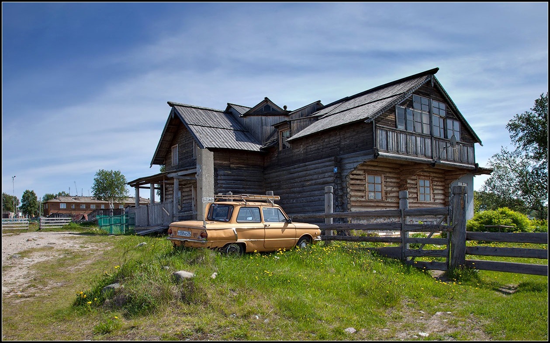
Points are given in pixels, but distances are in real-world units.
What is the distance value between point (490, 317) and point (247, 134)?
20.2 meters

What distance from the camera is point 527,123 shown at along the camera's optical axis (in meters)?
35.6

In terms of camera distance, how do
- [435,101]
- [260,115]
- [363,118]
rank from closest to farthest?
[363,118], [435,101], [260,115]

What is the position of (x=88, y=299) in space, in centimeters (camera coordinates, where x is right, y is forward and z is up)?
(-326, 702, -223)

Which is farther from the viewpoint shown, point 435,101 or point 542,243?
point 435,101

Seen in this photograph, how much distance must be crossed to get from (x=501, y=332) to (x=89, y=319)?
249 inches

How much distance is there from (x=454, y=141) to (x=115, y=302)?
18.9 metres

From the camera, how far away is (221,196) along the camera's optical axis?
34.5 feet

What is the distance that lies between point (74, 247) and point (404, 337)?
13.0 meters

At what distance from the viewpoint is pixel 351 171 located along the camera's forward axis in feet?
61.8

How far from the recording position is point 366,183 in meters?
19.9

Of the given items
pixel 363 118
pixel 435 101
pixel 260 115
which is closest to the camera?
pixel 363 118

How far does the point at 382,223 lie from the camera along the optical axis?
1083 centimetres

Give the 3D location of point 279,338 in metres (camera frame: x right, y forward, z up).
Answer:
(0.06, 5.70, -2.37)

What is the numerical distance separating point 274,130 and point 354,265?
1728cm

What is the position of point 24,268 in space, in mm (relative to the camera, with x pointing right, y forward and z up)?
(-6625, 10609, -2556)

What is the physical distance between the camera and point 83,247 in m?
14.9

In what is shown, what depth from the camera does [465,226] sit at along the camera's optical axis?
966cm

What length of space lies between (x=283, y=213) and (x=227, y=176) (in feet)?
38.9

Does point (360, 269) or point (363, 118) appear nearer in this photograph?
point (360, 269)

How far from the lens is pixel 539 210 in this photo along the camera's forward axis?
125 ft

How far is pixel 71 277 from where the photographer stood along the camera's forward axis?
955 cm

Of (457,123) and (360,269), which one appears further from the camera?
(457,123)
